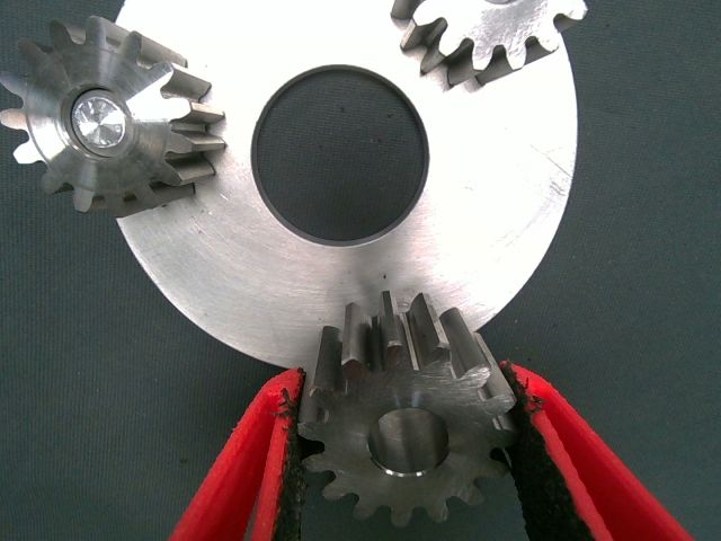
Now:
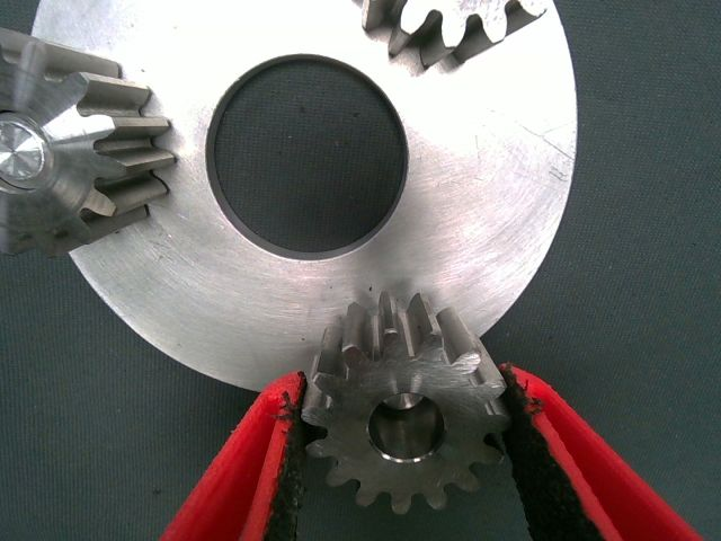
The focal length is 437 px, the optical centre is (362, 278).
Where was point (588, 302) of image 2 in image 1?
[586, 293]
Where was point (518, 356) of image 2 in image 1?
[519, 344]
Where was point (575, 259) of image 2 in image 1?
[574, 253]
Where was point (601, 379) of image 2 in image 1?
[597, 365]
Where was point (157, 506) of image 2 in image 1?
[183, 479]
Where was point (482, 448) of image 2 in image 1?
on the gripper
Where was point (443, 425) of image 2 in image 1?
on the gripper
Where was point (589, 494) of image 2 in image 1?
on the gripper
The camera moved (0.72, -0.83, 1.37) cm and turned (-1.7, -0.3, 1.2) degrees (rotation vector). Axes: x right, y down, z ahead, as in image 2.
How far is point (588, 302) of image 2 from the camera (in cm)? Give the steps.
In image 1: (586, 293)
Lens distortion: small
Corrected for the turn = (586, 293) rotated by (1.7, 0.3, -1.2) degrees = (589, 275)
Parallax in y = 275 - 302 = -27 px
Pixels from centre = 275 - 278 = -3 px
Depth = (focal length * move down - pixels from centre * move ahead) / parallax = (437 * (-0.83) - (-3) * 1.37) / (-27) = (-362.71 - (-4.11)) / (-27) = -358.6 / (-27) = 13.3 cm
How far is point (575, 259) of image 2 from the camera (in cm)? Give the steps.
In image 1: (574, 253)
Lens distortion: small
Corrected for the turn = (574, 253) rotated by (1.7, 0.3, -1.2) degrees = (577, 235)
Parallax in y = 235 - 259 = -24 px
Pixels from centre = 235 - 278 = -43 px
Depth = (focal length * move down - pixels from centre * move ahead) / parallax = (437 * (-0.83) - (-43) * 1.37) / (-24) = (-362.71 - (-58.91)) / (-24) = -303.8 / (-24) = 12.7 cm
